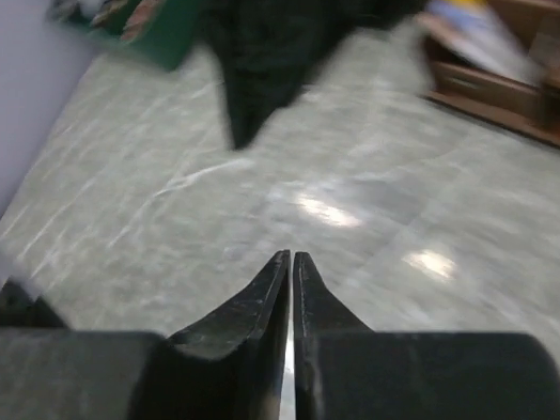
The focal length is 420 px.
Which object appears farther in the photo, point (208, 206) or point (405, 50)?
point (208, 206)

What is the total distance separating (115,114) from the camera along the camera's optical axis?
706 millimetres

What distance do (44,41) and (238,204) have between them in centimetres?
55.0

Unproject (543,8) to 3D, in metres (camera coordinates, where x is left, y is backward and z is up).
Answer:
(-0.190, -0.287, 0.146)

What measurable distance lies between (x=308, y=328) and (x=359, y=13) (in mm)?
454

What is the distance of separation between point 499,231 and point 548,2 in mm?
180

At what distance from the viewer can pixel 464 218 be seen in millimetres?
370

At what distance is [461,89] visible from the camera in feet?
1.244

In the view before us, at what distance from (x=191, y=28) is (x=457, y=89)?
429 mm

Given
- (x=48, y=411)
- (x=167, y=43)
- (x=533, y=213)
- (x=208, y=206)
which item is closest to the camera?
(x=48, y=411)

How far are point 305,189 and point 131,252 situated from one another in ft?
0.876

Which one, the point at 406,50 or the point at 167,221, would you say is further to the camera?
the point at 167,221

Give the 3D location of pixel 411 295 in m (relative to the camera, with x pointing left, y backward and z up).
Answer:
(-0.120, -0.374, -0.078)

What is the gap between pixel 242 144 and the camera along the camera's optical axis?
20.78 inches

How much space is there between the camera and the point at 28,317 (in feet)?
2.014

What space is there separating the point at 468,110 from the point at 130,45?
18.03 inches

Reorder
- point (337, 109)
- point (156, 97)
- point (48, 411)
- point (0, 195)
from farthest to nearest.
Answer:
point (0, 195) → point (156, 97) → point (337, 109) → point (48, 411)

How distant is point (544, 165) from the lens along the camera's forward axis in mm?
349

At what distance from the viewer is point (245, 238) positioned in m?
0.490

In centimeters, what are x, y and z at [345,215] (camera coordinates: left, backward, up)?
(-6.8, -43.3, -0.6)

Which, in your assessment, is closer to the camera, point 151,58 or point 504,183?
point 504,183

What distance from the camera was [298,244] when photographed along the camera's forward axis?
451mm

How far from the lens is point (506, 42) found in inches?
13.07
